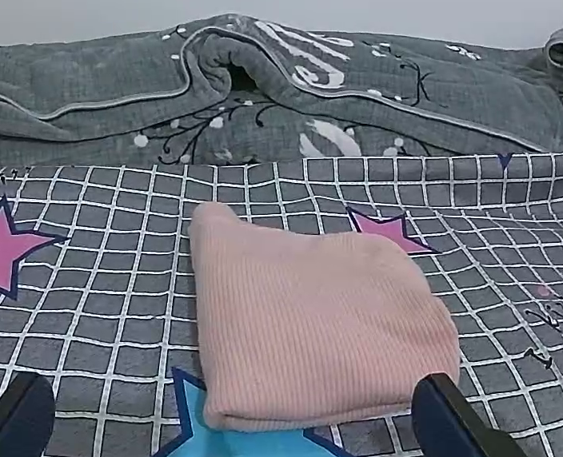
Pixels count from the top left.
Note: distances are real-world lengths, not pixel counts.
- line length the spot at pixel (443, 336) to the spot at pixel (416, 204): 357 millimetres
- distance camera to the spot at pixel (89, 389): 341 millimetres
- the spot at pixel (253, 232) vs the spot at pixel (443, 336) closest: the spot at pixel (443, 336)
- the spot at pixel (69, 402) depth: 330 millimetres
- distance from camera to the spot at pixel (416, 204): 672 millimetres
